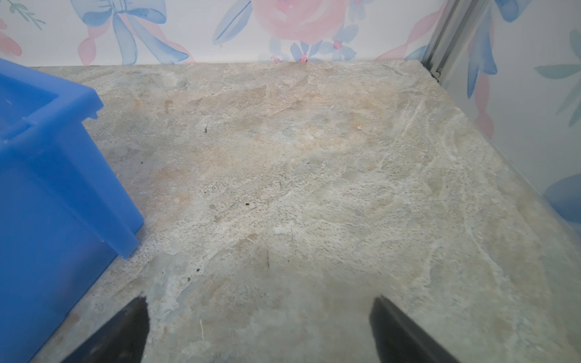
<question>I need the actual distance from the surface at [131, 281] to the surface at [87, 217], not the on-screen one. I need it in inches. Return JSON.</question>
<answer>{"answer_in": 2.3}</answer>
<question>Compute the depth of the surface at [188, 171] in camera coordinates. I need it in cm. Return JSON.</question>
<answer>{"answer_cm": 22.5}</answer>
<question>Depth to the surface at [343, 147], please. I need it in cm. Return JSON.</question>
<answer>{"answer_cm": 26.0}</answer>
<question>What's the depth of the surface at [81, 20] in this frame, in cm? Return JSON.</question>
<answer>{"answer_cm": 32.6}</answer>
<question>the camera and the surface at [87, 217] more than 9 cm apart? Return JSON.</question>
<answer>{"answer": true}</answer>
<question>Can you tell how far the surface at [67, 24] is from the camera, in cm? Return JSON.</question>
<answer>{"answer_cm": 32.6}</answer>
